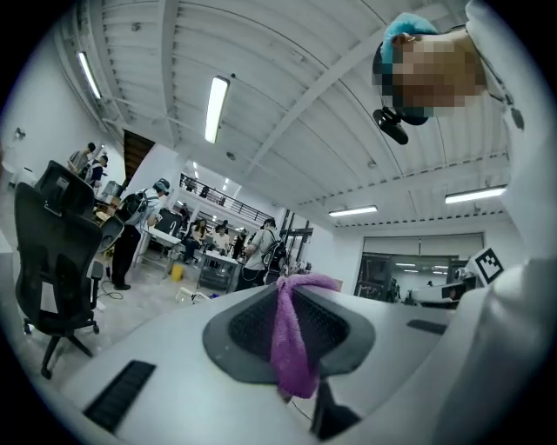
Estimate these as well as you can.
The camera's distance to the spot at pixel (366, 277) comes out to 3.53 m.
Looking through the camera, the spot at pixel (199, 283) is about 2.43 m away.
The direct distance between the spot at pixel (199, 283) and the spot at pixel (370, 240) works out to 4.95 m.
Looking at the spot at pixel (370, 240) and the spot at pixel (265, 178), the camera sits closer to the spot at pixel (265, 178).
